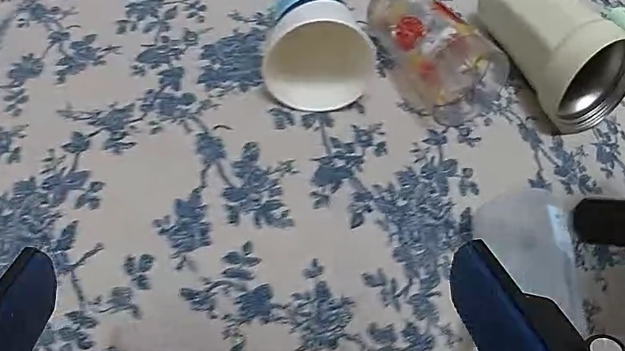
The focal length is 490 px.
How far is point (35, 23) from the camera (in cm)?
37.5
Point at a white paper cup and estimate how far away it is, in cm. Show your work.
Location: (320, 62)
Opposite edges: (267, 37), (374, 55)
Size in the image = √((374 − 267)² + (55 − 37)²) = 109 px
Real size ≈ 6.7 cm
Distance from the camera = focal length × real size ÷ size in the image = 490 × 6.7 ÷ 109 = 30.1 cm
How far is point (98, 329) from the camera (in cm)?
21.6
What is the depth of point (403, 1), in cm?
33.8
